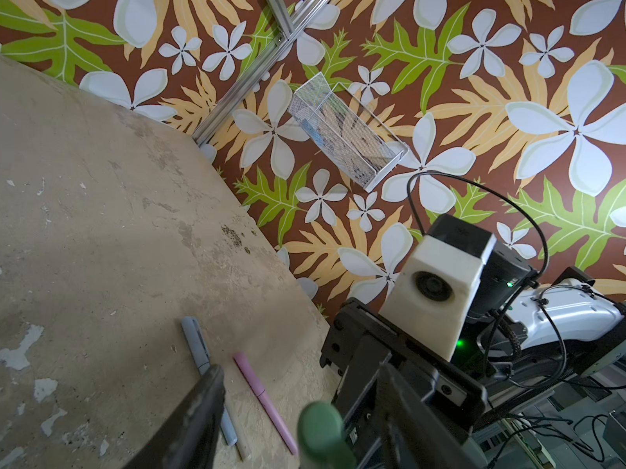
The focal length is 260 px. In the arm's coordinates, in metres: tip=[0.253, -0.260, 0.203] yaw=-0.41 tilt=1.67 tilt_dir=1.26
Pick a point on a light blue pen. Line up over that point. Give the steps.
Light blue pen: at (197, 349)
Going straight down, the gripper lands: below the picture
Gap right in the picture ≈ 0.021 m
Gap up in the picture ≈ 0.175 m
Picture right, in the arm's axes = (cos(yaw), sin(yaw)) = (cos(-0.41), sin(-0.41)) = (0.917, -0.399)
Picture up, in the arm's axes = (-sin(yaw), cos(yaw)) = (0.399, 0.917)
Move = gap right × picture right + gap up × picture up = 0.021 × (0.917, -0.399) + 0.175 × (0.399, 0.917) = (0.089, 0.152) m
Goal = tip + move = (0.253, -0.260) + (0.089, 0.152) = (0.342, -0.108) m
Distance to move = √(0.089² + 0.152²) = 0.176 m
Lined up before moving (within 0.02 m)? 0.176 ≥ 0.02, so no
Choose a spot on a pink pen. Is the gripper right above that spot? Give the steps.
Pink pen: at (264, 398)
Going straight down, the gripper lands: below the picture
Gap right in the picture ≈ 0.131 m
Gap up in the picture ≈ 0.187 m
Picture right, in the arm's axes = (cos(yaw), sin(yaw)) = (cos(-0.41), sin(-0.41)) = (0.917, -0.399)
Picture up, in the arm's axes = (-sin(yaw), cos(yaw)) = (0.399, 0.917)
Move = gap right × picture right + gap up × picture up = 0.131 × (0.917, -0.399) + 0.187 × (0.399, 0.917) = (0.195, 0.119) m
Goal = tip + move = (0.253, -0.260) + (0.195, 0.119) = (0.448, -0.141) m
Distance to move = √(0.195² + 0.119²) = 0.228 m
Lined up (within 0.02 m)? 0.228 ≥ 0.02, so no
